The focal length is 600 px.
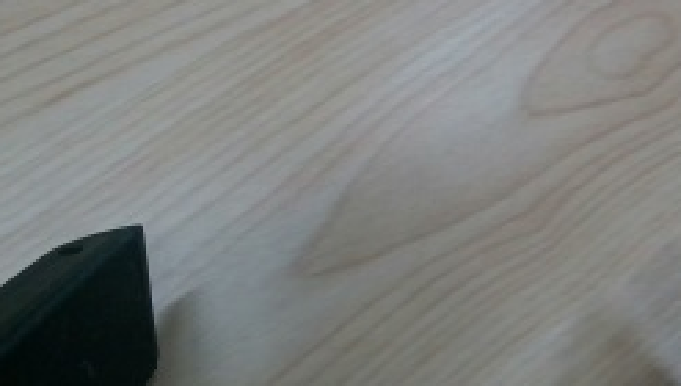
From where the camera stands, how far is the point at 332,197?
11.2 centimetres

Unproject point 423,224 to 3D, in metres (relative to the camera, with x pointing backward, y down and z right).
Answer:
(-0.110, 0.006, 0.016)

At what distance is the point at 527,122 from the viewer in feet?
0.398

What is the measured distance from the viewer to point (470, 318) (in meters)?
0.103

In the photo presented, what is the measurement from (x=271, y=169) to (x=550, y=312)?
0.058 metres

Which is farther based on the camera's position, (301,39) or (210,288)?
(301,39)

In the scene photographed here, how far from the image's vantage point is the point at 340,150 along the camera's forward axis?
0.117m

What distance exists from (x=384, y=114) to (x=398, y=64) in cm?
1.3

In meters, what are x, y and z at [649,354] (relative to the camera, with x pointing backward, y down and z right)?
(-0.100, 0.028, 0.055)

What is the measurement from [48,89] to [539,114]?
3.86 inches

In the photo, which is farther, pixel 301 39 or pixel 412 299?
pixel 301 39

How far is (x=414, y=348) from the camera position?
100 mm

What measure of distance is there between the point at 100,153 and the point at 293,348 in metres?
0.052

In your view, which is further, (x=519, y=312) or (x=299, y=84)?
(x=299, y=84)

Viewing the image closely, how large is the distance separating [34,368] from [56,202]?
5.4 centimetres

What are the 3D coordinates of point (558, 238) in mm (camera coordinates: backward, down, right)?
(-110, 9, 41)

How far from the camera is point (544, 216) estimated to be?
0.367 ft

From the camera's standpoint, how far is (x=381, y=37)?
130mm

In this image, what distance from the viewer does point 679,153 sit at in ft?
0.391

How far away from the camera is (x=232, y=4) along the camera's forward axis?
0.133 meters

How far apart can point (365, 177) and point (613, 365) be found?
5.6 centimetres
